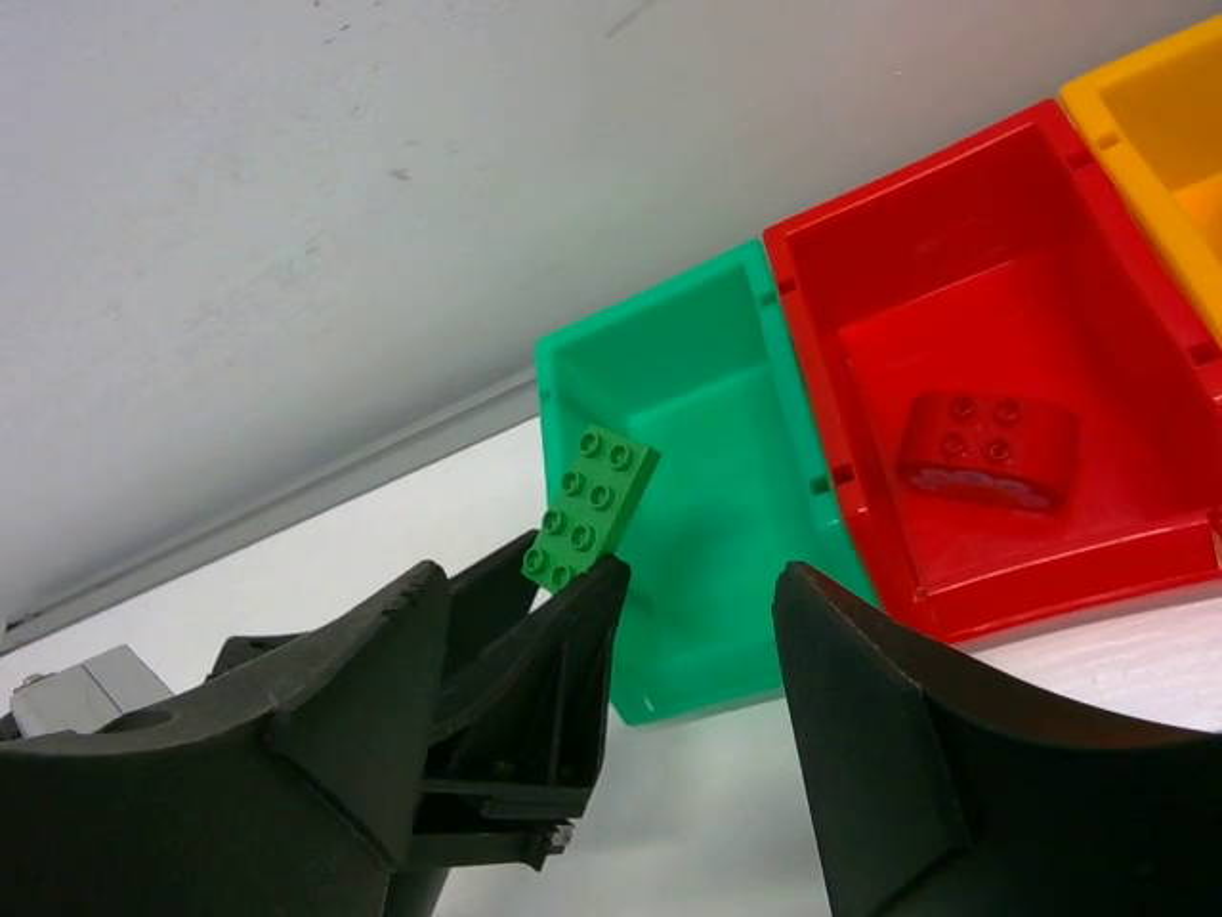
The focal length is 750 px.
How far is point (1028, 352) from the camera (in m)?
0.322
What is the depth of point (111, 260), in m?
0.418
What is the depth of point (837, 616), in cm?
11.0
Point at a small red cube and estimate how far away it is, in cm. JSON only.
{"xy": [999, 449], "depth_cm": 27.5}
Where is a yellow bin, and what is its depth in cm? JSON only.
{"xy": [1148, 109], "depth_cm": 28.0}
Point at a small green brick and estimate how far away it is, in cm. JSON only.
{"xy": [604, 486], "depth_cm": 27.0}
